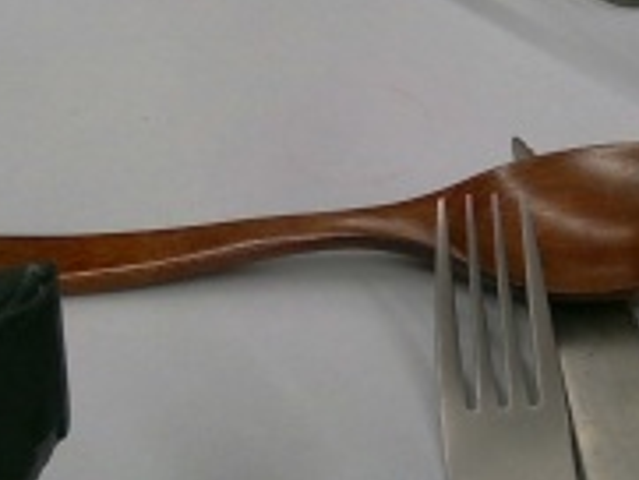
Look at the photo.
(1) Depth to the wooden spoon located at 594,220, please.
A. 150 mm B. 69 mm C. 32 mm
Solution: A
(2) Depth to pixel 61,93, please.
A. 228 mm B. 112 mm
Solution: A
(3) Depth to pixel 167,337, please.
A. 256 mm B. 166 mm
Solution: B
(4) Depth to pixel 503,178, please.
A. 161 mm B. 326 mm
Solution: A
